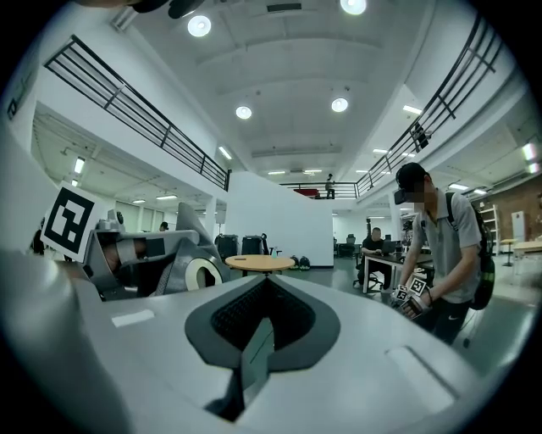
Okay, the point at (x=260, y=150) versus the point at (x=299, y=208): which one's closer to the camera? point at (x=299, y=208)
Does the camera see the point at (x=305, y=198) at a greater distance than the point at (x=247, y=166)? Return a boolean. false
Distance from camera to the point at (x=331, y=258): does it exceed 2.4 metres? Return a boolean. true
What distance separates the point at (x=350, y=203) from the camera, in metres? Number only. 5.19
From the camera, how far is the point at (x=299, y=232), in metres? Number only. 4.05
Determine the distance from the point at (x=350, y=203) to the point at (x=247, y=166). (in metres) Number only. 5.71
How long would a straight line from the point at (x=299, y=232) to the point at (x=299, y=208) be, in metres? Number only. 0.82
